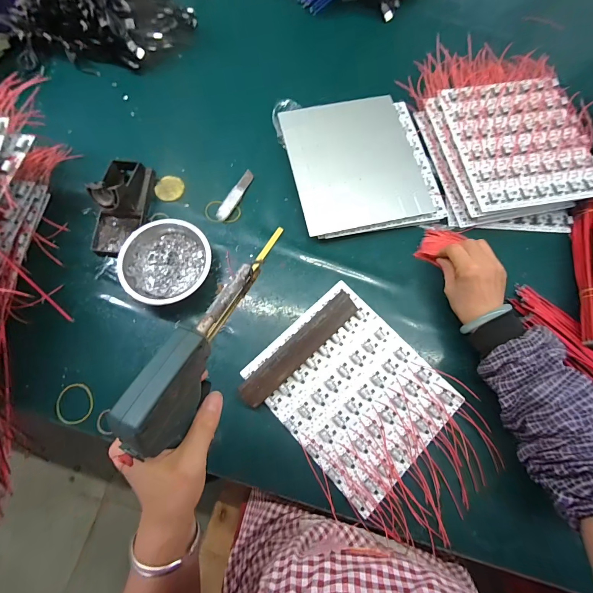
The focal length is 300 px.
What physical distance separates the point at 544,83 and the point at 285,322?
60.4 cm

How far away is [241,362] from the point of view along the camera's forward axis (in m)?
0.43

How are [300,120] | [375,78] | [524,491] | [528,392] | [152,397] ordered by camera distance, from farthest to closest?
[375,78]
[300,120]
[524,491]
[528,392]
[152,397]

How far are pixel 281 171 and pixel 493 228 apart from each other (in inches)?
14.34

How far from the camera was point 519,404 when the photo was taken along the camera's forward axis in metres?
0.36

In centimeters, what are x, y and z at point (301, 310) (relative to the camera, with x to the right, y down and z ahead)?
(0.7, 2.1, 45.3)

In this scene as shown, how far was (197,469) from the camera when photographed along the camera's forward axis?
238mm

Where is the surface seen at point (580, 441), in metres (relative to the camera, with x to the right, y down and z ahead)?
(0.297, 0.151, 0.315)

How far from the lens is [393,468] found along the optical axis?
388 millimetres

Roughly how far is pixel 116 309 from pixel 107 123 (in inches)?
13.82

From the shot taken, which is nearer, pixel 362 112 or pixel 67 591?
pixel 362 112

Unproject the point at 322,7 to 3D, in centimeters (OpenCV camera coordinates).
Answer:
(5.4, -59.3, 62.0)

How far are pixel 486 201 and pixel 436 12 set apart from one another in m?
0.53

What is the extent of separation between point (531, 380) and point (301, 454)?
0.29 m

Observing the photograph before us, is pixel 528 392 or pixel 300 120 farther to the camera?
pixel 300 120

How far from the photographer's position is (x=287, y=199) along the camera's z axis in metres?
0.50

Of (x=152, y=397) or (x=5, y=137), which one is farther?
(x=5, y=137)

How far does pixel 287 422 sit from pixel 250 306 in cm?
16.8

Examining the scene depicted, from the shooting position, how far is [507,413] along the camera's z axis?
374mm

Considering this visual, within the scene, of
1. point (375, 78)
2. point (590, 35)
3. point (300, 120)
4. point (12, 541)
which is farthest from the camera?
point (12, 541)

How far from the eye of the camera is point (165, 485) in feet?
0.76

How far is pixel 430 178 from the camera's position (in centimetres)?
50.2

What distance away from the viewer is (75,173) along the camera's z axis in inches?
19.91
